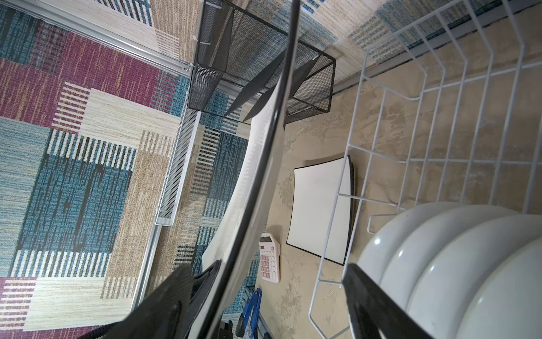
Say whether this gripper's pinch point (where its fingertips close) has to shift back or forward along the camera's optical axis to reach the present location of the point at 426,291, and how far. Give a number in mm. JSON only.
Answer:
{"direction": "forward", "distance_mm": 49}

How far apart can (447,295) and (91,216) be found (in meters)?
0.819

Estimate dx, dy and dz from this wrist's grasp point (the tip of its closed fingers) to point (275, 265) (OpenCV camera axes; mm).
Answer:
(25, 248, 526)

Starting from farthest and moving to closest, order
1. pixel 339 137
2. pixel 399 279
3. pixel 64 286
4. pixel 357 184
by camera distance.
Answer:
pixel 64 286, pixel 339 137, pixel 357 184, pixel 399 279

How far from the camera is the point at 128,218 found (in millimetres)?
634

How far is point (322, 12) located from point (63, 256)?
35.90 inches

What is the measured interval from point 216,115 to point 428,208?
706mm

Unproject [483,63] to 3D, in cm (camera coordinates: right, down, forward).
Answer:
(31.3, -14.2, 27.7)

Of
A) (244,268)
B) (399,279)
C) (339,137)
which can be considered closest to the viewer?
(244,268)

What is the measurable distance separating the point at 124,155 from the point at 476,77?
84.8 cm

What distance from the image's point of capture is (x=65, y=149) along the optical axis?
0.564 metres

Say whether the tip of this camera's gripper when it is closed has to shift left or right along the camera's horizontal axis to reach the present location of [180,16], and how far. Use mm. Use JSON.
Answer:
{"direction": "left", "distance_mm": 211}

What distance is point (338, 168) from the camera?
45.0cm

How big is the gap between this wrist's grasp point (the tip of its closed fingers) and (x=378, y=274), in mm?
136

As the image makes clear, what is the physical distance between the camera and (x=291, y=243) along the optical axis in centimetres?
54.2

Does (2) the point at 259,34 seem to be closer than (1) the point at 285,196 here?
Yes

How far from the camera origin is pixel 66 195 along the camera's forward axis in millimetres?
565

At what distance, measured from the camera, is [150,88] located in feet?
2.154

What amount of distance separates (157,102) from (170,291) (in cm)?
73.3

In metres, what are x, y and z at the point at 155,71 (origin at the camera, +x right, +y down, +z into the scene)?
(-0.391, -0.311, 0.664)

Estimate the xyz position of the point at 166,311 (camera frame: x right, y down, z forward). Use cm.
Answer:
(-3.9, 5.2, 7.3)

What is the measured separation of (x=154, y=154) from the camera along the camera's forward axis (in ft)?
2.183

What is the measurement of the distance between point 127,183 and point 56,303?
1.205ft

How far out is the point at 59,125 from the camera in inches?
21.91

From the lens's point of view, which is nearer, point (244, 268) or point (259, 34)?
point (244, 268)

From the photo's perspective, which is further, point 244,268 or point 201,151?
point 201,151

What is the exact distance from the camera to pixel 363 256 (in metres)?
0.188
